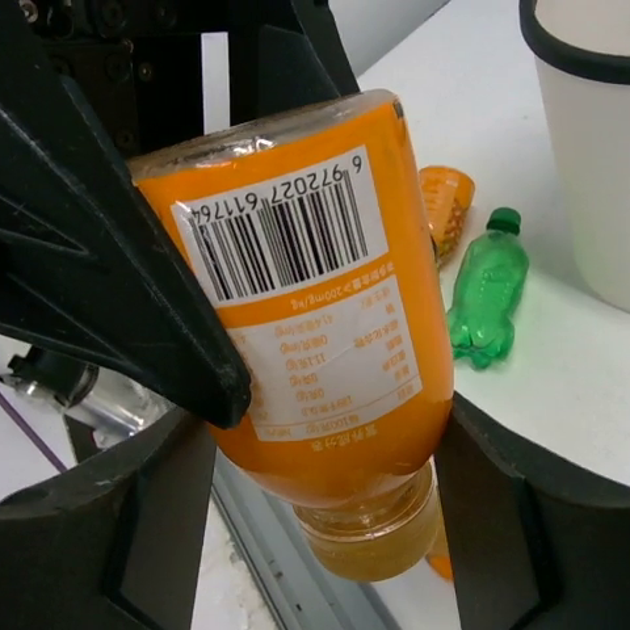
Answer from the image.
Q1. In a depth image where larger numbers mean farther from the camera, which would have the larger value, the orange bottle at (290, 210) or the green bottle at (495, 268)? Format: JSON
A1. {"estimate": "the green bottle"}

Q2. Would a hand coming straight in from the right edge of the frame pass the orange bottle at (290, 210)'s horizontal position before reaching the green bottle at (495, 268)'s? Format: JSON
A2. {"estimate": "no"}

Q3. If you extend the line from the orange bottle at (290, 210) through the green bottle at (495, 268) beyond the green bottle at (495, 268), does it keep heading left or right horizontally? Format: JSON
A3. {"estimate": "right"}

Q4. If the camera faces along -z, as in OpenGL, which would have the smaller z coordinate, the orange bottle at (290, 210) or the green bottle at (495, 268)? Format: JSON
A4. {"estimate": "the green bottle"}

